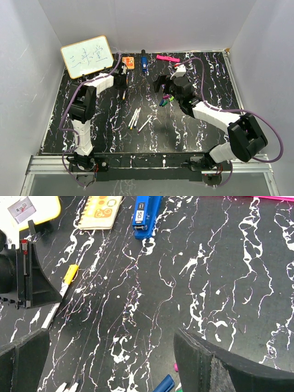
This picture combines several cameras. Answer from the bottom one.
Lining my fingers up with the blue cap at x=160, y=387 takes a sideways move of 5.7 cm to the right.
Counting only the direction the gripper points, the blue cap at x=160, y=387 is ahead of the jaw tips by 1.1 cm.
